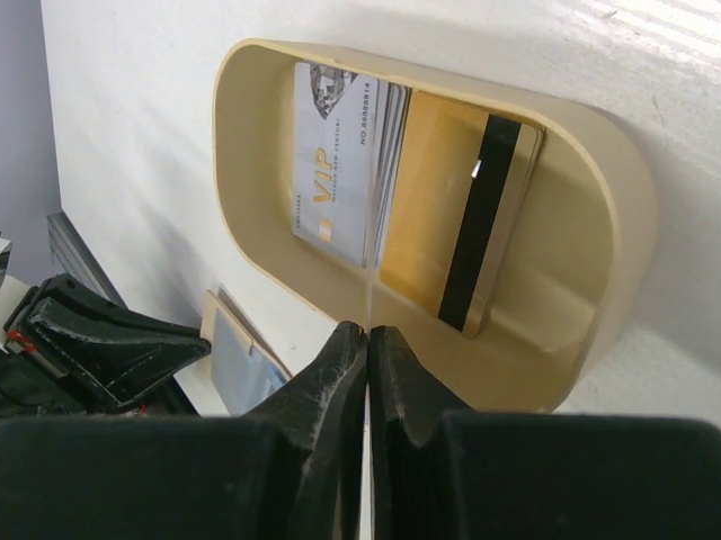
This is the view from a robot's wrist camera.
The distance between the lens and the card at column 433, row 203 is 7.5 inches.
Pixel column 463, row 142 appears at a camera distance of 6.8 inches.
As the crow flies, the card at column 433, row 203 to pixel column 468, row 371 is 2.6 inches.
